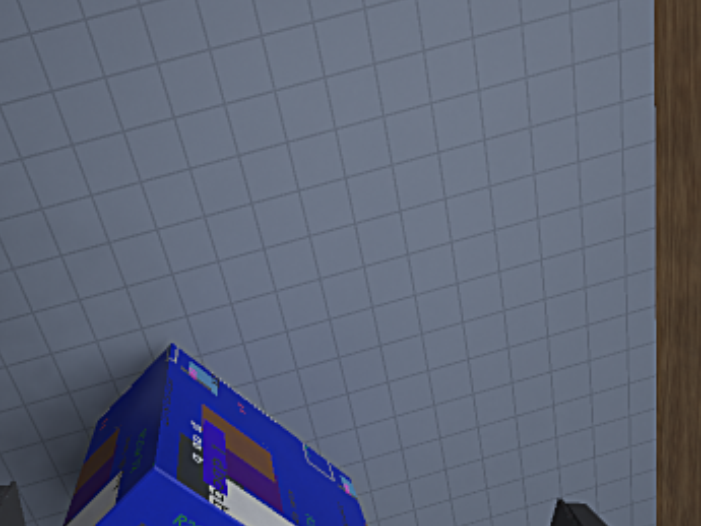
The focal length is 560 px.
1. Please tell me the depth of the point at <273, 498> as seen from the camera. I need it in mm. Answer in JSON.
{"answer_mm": 235}
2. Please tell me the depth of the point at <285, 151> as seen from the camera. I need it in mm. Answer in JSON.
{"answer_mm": 263}
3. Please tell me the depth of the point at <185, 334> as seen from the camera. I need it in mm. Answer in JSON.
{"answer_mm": 277}
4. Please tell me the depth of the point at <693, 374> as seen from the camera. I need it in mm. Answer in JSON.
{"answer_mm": 730}
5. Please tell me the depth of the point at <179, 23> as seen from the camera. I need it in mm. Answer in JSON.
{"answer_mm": 236}
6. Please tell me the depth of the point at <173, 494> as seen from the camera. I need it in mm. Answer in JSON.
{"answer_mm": 190}
